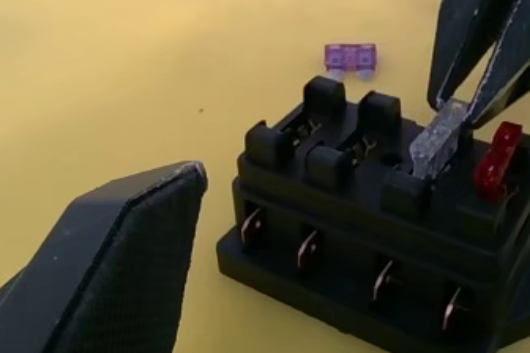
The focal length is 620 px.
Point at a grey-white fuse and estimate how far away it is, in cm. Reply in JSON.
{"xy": [437, 137], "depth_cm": 13.0}
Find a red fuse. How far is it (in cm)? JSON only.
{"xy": [494, 159], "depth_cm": 12.1}
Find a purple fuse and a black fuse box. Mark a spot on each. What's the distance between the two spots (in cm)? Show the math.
Purple fuse: pixel (354, 57), depth ≈ 22.6 cm
Black fuse box: pixel (387, 246), depth ≈ 12.5 cm
Offset in the image plane ≈ 5.0 cm
Depth offset = 22.6 - 12.5 = 10.1 cm
Distance = √(offset in the image plane² + depth offset²) = √(5.0² + 10.1²) = 11.3 cm
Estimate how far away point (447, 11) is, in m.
0.136
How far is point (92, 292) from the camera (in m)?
0.063
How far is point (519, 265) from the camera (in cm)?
12.7
